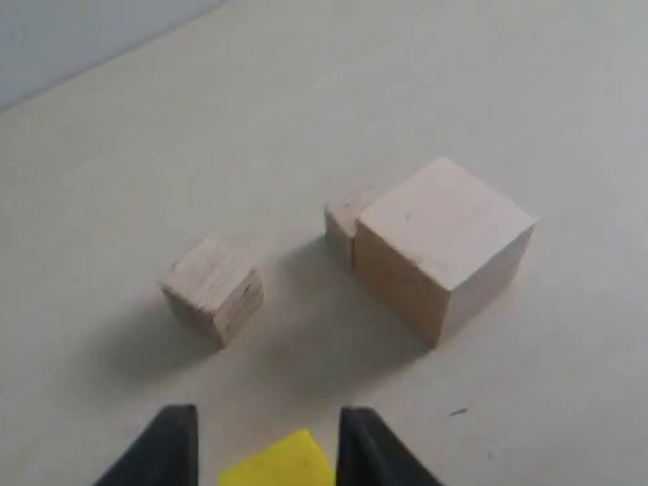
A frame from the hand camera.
If this photo were printed across a two-page spread, which page would the smallest tan cube at (x=212, y=289) be on, left or right? Return JSON.
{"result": "left"}

To move the view from the smallest tan cube at (x=212, y=289) over to the small tan cube at (x=441, y=243), should the camera pan right or left? Return JSON.
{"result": "right"}

